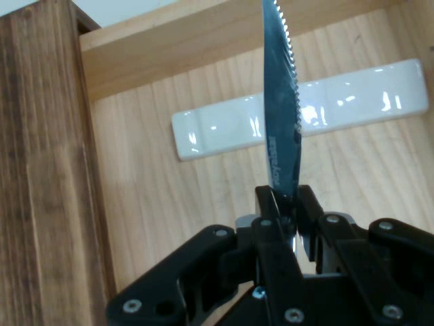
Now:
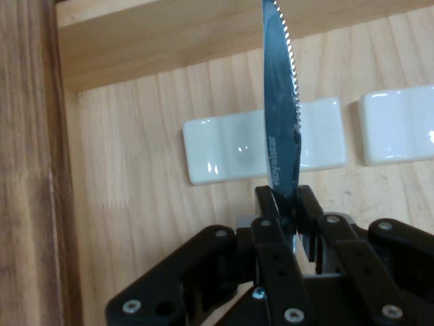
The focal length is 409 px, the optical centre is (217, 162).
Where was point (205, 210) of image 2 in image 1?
[192, 180]
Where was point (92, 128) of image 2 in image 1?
[105, 127]
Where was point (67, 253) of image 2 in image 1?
[96, 195]
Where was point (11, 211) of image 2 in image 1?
[58, 170]
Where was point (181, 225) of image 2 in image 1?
[175, 192]
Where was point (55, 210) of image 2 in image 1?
[88, 167]
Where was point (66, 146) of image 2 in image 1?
[91, 128]
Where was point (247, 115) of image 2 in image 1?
[217, 106]
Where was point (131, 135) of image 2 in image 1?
[135, 129]
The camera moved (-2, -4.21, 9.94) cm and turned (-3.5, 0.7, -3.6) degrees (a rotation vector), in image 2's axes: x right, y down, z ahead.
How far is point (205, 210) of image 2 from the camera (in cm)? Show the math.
Same point in image 1: (192, 180)
Lens distortion: small
Corrected for the turn = (192, 180) rotated by (3.5, -0.7, 3.6) degrees = (187, 153)
Parallax in y = 153 - 210 = -57 px
Pixels from centre = 153 - 162 = -9 px
Depth = (focal length * move down - pixels from centre * move ahead) / parallax = (409 * (-4.21) - (-9) * 9.94) / (-57) = (-1721.89 - (-89.46)) / (-57) = -1632.43 / (-57) = 28.6 cm
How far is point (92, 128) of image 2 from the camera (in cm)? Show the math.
Same point in image 1: (105, 127)
Lens distortion: small
Corrected for the turn = (105, 127) rotated by (3.5, -0.7, 3.6) degrees = (102, 94)
Parallax in y = 94 - 128 = -34 px
Pixels from centre = 94 - 162 = -68 px
Depth = (focal length * move down - pixels from centre * move ahead) / parallax = (409 * (-4.21) - (-68) * 9.94) / (-34) = (-1721.89 - (-675.92)) / (-34) = -1045.97 / (-34) = 30.8 cm
